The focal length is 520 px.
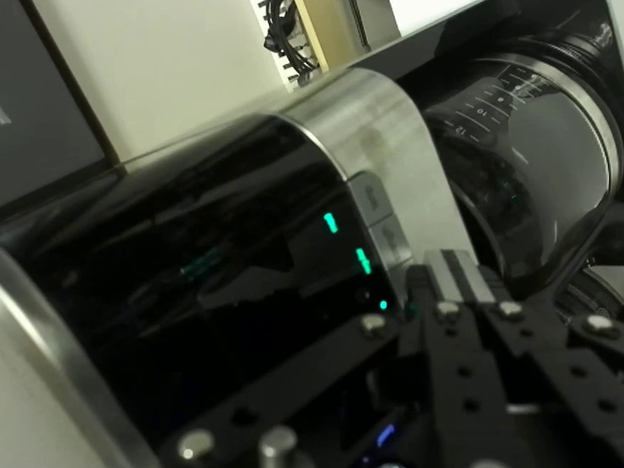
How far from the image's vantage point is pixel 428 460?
8.3 centimetres

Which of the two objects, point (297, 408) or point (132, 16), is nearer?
point (297, 408)

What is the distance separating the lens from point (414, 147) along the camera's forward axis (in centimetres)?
17.3

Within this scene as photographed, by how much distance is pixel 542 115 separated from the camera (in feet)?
0.89

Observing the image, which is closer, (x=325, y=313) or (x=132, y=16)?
(x=325, y=313)

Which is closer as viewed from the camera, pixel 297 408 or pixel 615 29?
pixel 297 408

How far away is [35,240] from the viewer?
128 millimetres

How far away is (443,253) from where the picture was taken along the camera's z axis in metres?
0.17

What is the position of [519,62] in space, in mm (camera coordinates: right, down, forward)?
(120, -100, 292)

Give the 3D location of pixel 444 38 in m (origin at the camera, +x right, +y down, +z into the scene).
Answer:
(0.073, -0.108, 0.283)

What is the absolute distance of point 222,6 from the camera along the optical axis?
491 mm

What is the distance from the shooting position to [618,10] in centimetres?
27.5

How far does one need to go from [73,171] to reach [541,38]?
1.151ft

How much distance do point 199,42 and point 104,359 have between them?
41.5 cm

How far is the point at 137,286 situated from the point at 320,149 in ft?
0.21

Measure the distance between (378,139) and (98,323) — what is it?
96 millimetres

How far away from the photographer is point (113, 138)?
43.9 cm

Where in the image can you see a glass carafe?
(551, 145)
